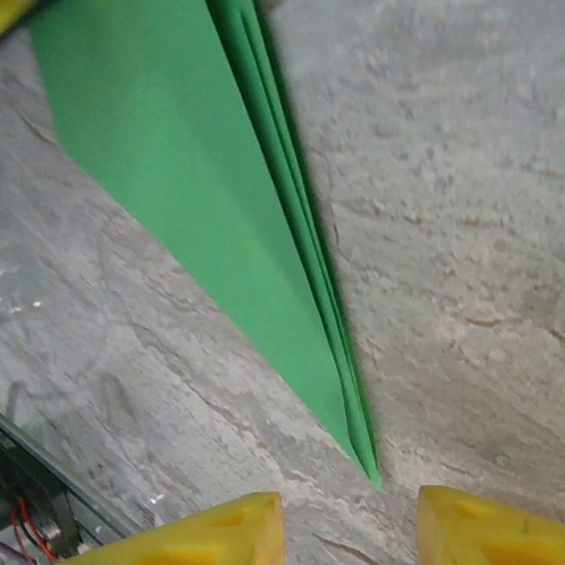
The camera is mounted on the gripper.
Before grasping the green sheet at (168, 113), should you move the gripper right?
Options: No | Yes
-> No
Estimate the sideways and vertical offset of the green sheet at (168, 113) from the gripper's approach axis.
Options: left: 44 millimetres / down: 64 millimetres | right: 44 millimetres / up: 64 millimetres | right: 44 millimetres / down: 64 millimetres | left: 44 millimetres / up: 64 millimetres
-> left: 44 millimetres / up: 64 millimetres
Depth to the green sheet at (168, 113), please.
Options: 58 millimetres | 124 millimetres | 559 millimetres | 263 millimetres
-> 124 millimetres
